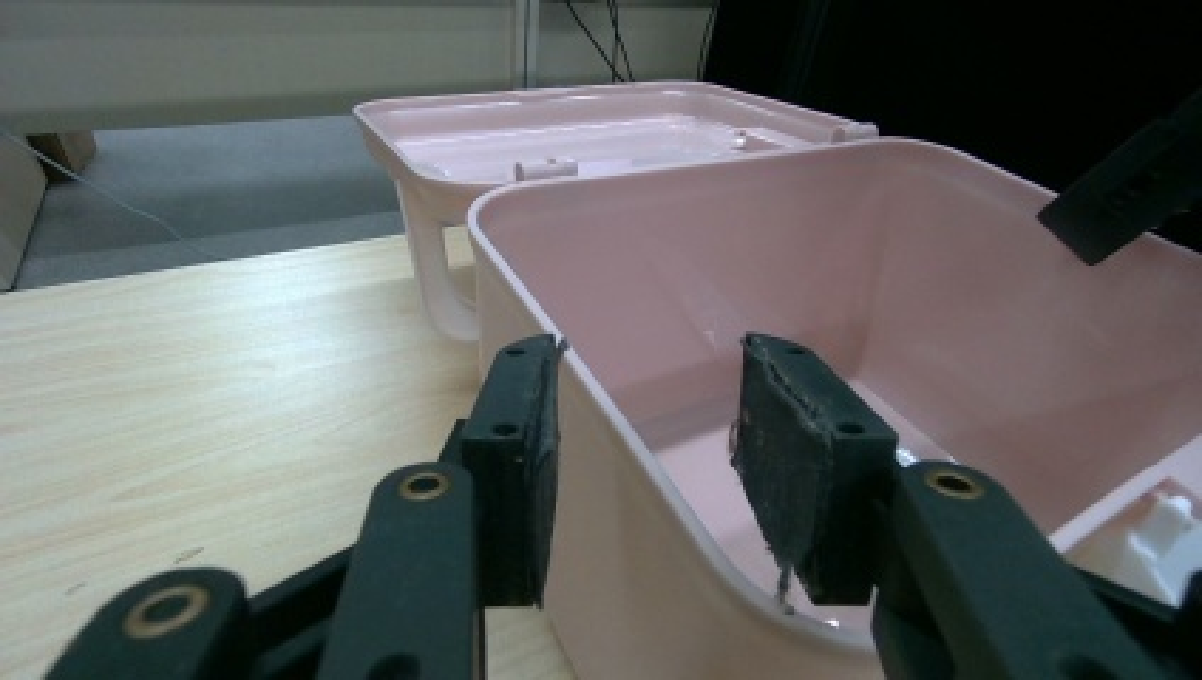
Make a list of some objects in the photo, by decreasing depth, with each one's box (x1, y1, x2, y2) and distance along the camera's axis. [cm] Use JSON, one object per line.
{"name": "cardboard box", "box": [28, 133, 96, 181], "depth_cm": 167.7}
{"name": "pink plastic storage box", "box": [354, 82, 876, 340], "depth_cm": 30.8}
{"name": "pink plastic storage box", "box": [468, 139, 1202, 680], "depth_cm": 27.5}

